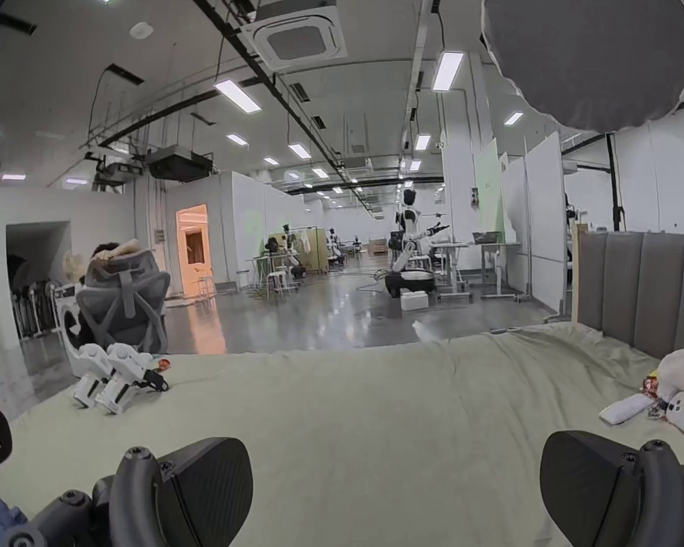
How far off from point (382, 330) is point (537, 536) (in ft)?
8.571

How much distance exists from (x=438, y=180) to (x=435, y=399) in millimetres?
7011

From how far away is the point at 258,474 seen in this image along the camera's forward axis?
41.0 cm

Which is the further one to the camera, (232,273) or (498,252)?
(232,273)

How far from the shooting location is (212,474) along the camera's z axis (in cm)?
7.5

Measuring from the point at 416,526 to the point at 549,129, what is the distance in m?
8.498

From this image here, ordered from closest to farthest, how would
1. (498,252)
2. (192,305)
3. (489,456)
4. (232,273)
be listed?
(489,456) → (498,252) → (192,305) → (232,273)

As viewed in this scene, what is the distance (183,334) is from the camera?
363.2 centimetres

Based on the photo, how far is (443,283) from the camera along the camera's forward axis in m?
4.372

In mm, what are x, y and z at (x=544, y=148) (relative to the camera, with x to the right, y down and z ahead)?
(1906, -1292, 2226)

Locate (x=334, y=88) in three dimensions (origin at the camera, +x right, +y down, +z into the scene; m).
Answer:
(-0.361, -4.311, 6.055)

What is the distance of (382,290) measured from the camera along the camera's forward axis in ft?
15.859

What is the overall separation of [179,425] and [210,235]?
22.902 feet

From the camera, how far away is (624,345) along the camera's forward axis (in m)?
0.551

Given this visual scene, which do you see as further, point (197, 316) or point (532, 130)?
point (532, 130)

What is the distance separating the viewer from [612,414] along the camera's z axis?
1.066 ft

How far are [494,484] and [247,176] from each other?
7732 mm

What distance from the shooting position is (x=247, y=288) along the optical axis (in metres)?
6.554

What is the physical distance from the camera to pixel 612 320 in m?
0.635

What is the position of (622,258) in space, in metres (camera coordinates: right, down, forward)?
(0.815, -0.067, 0.588)

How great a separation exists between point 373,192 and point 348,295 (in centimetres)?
347.6

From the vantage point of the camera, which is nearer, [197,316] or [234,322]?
[234,322]

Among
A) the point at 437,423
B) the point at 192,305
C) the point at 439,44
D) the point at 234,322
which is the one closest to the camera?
the point at 437,423
